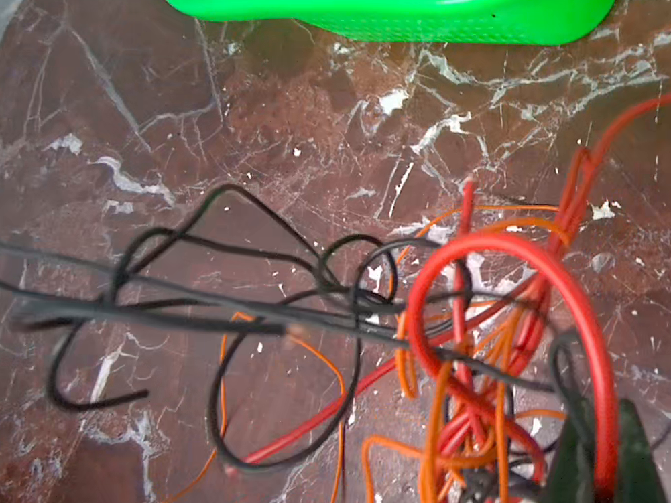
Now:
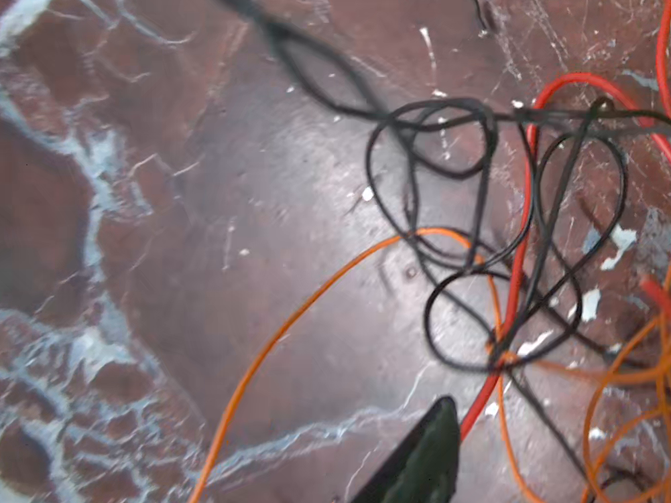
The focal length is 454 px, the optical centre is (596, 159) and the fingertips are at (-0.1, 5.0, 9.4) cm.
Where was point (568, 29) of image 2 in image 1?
[317, 199]
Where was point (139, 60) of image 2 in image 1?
[149, 365]
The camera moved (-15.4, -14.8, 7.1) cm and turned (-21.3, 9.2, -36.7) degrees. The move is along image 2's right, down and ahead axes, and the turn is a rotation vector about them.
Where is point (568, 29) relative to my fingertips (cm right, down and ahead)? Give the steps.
Same point in image 1: (317, 199)
Lens distortion: small
With the camera's turn undone = (317, 199) rotated by (21.3, -9.2, 36.7) degrees = (266, -222)
Disparity in x = 266 - 568 = -302 px
Pixels from centre = 266 - 596 = -330 px
Depth = (focal length × move right - pixels from centre × move ahead) / disparity = (454 × (-15.4) - (-330) × 7.1) / (-302) = (-6991.6 - (-2343)) / (-302) = -4648.6 / (-302) = 15.4 cm
Right of the camera ≈ -0.9 cm
Down from the camera ≈ -4.2 cm
Offset = (right, down, depth) - fingertips = (-0.9, -4.2, 15.4) - (-0.1, 5.0, 9.4) = (-0.8, -9.2, 6.0) cm
Is that point where the fingertips would close? no
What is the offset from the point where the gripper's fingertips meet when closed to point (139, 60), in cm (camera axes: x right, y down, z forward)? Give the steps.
Same point in image 1: (149, 365)
Lens distortion: small, but non-square pixels can throw off triangulation
Depth ≈ 16.1 cm
Right of the camera ≈ -16.3 cm
Down from the camera ≈ -3.3 cm
Offset = (right, down, depth) - fingertips = (-16.3, -3.3, 16.1) - (-0.1, 5.0, 9.4) = (-16.2, -8.3, 6.7) cm
Is that point where the fingertips would close? no
